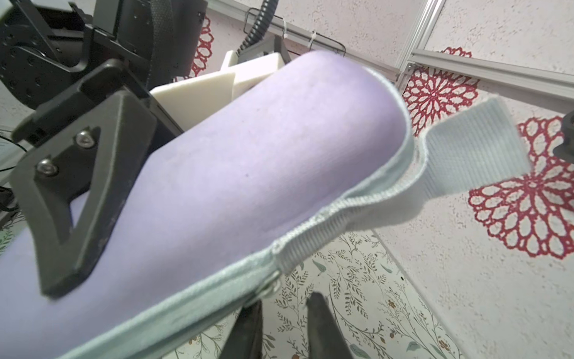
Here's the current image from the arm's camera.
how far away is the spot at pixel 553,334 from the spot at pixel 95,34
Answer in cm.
64 centimeters.

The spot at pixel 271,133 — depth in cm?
9 centimeters.

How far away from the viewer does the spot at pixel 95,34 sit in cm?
18 centimeters.

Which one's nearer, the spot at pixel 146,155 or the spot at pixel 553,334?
The spot at pixel 146,155.

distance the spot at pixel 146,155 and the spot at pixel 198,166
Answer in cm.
4 centimeters.

